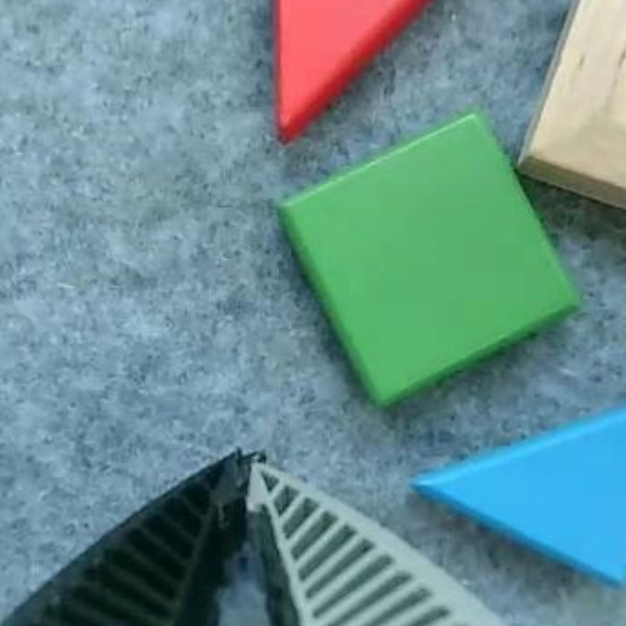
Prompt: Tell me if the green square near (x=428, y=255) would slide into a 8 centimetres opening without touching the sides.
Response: Yes.

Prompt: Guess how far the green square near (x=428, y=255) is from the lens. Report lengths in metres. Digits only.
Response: 0.125

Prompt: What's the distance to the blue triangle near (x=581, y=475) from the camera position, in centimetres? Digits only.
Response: 12.3

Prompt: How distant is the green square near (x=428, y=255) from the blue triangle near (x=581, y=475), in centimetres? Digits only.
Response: 4.0

